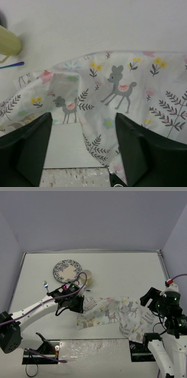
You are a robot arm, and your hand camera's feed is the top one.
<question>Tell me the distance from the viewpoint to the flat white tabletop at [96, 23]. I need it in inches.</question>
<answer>16.0</answer>
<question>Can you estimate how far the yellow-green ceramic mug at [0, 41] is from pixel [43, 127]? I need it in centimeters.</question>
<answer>40.8</answer>
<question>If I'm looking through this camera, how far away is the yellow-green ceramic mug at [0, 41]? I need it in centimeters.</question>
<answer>41.0</answer>
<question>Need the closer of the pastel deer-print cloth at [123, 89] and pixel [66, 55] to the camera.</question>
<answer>pastel deer-print cloth at [123, 89]</answer>
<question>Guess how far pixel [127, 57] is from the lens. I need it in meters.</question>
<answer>0.371</answer>
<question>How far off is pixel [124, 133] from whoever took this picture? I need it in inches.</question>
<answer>4.5</answer>
